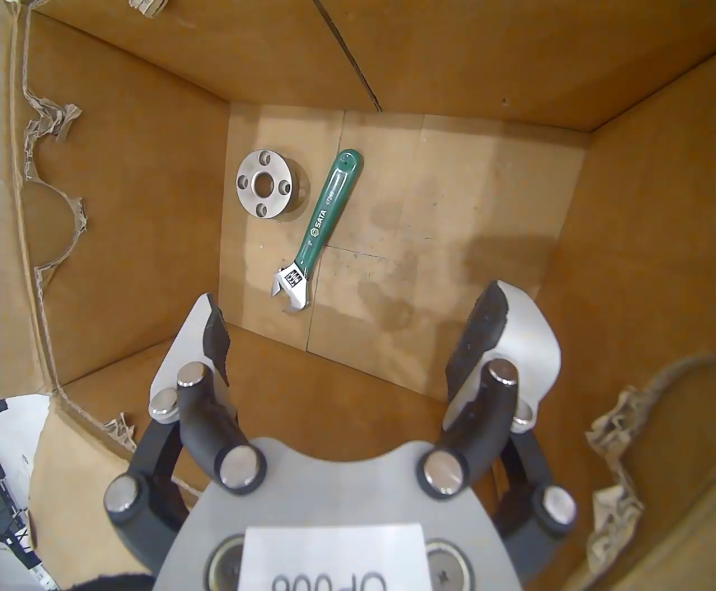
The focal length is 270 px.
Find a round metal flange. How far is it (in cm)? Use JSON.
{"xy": [264, 179], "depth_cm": 22.8}
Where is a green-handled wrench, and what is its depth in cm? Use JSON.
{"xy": [294, 277], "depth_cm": 24.9}
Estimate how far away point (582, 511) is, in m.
0.09
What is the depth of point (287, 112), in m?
0.23
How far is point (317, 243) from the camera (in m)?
0.23
